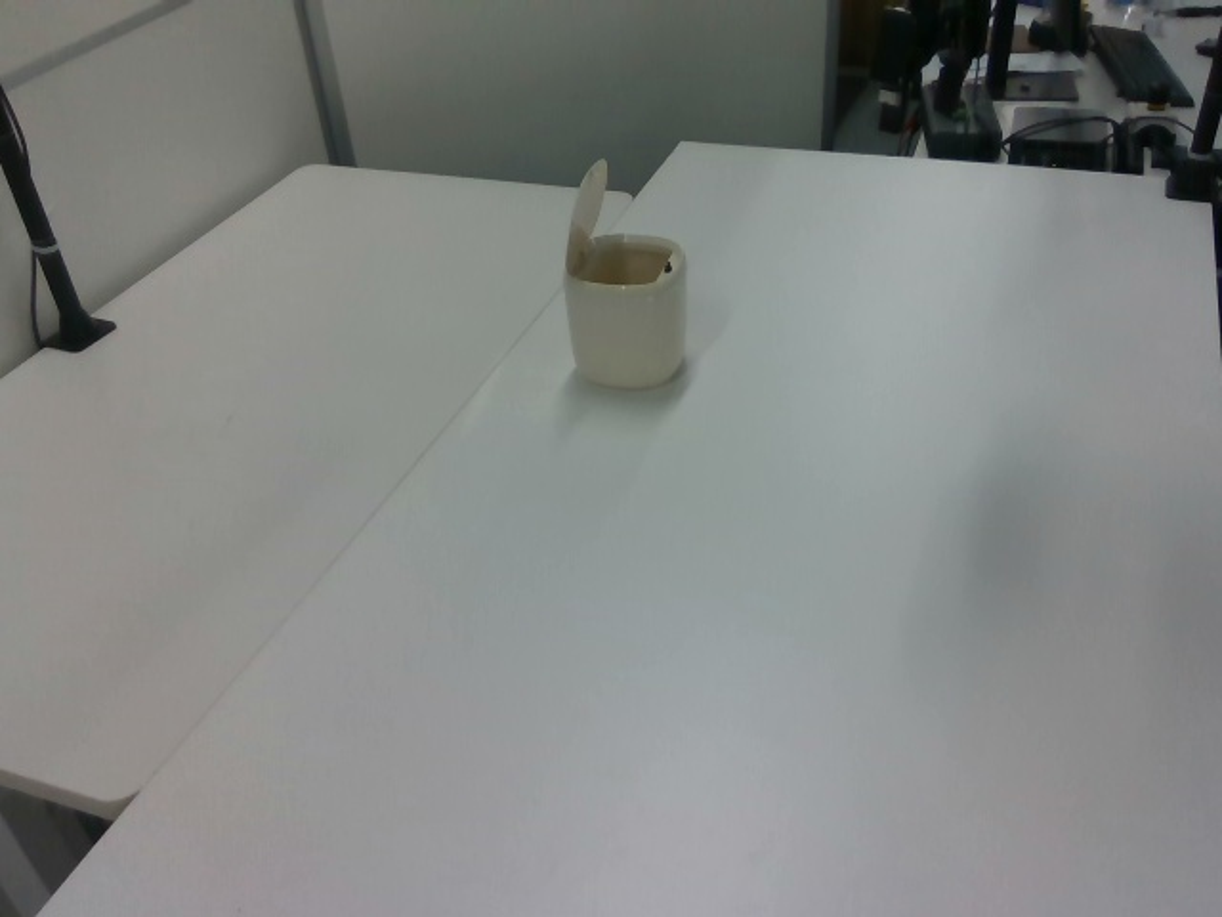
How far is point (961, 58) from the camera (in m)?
1.026
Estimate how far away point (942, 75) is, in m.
1.052
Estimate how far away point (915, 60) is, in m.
0.972
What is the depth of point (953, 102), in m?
1.054
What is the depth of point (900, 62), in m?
0.950
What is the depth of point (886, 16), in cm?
94.6
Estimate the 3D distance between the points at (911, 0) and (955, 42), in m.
0.072
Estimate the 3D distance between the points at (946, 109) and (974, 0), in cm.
9.4
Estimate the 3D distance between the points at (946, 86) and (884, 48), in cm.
12.6
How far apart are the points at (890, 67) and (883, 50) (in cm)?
2.8
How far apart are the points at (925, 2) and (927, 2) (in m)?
0.002
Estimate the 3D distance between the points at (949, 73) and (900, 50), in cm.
12.2
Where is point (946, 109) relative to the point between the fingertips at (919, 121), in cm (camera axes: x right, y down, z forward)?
3.1, -1.8, 2.5
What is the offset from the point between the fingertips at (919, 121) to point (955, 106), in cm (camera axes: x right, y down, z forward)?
3.7, -1.9, 1.7
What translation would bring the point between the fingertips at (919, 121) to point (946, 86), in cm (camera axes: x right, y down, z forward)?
2.8, -3.6, 1.6
